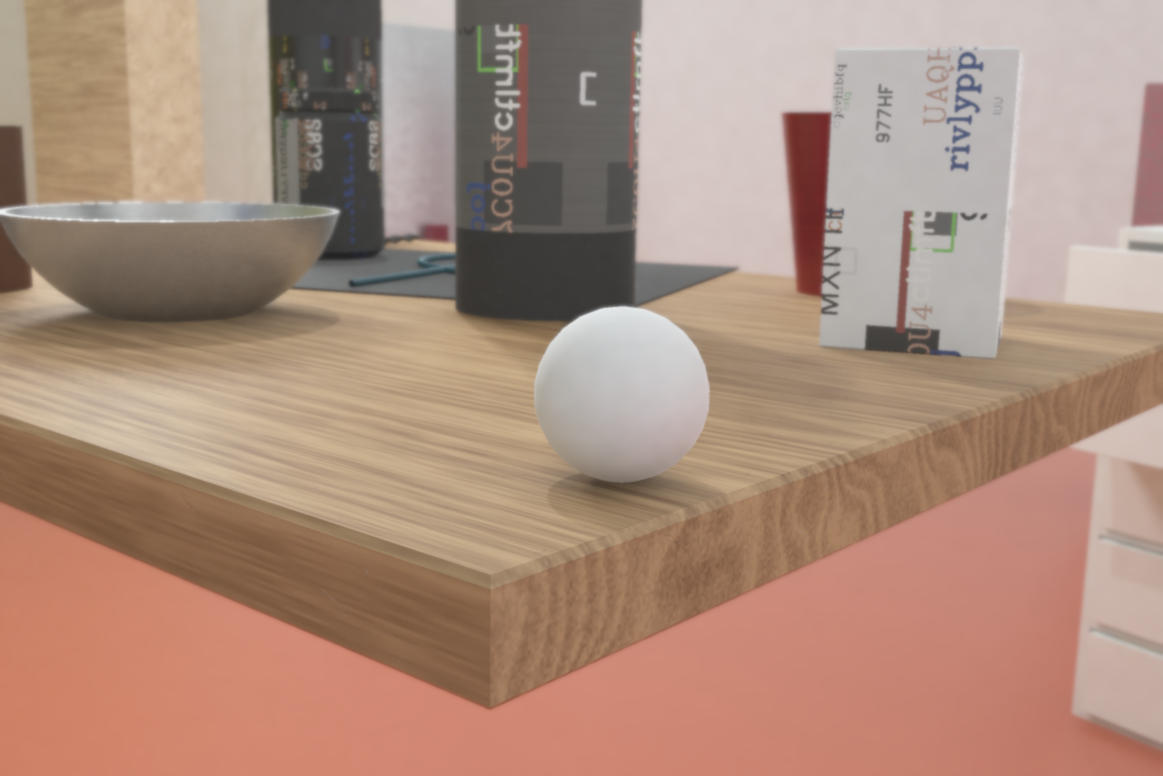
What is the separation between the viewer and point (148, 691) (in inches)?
68.28

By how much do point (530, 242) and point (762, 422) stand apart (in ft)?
0.715

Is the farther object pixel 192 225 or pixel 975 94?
pixel 192 225

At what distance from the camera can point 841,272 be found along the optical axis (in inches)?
20.60

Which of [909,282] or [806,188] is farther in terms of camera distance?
[806,188]

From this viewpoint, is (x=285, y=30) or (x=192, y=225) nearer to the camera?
(x=192, y=225)

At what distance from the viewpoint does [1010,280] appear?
405.0cm

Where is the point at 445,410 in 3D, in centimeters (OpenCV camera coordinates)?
(-4.2, 0.7, 39.8)

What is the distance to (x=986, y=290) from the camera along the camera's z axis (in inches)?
19.88

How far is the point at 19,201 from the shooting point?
0.666 meters

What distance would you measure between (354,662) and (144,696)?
289mm

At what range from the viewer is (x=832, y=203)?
520 mm

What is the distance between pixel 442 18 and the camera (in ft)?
13.690

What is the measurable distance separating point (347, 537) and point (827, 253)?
0.303 metres

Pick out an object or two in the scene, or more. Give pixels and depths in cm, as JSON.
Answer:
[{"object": "box", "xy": [919, 199], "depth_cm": 50.8}, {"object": "ball", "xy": [621, 394], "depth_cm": 29.5}]

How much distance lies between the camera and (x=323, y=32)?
37.46 inches

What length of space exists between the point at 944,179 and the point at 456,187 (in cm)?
22.6

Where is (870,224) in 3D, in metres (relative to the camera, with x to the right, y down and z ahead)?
(0.117, -0.066, 0.516)
